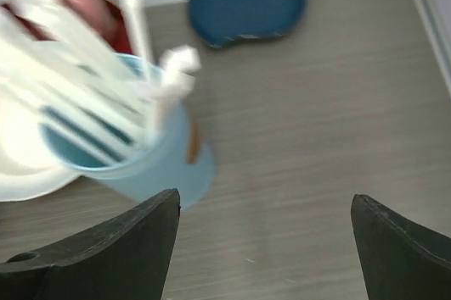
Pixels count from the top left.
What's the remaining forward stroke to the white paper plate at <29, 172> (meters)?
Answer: 0.153 meters
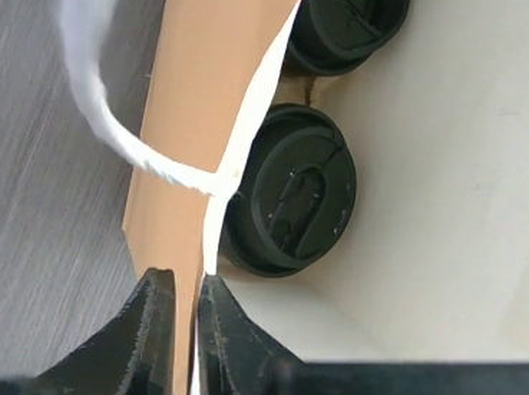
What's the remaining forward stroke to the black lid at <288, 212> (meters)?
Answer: 0.094 meters
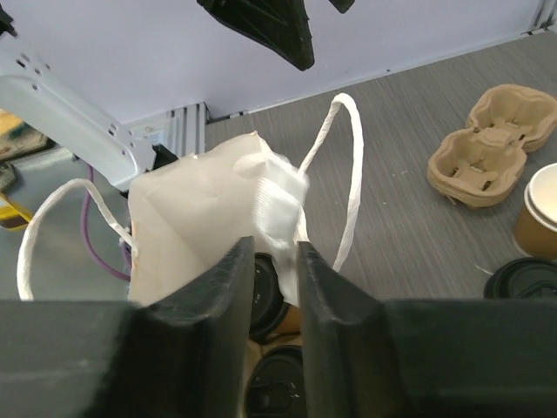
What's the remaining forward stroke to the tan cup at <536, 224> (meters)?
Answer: 0.141 meters
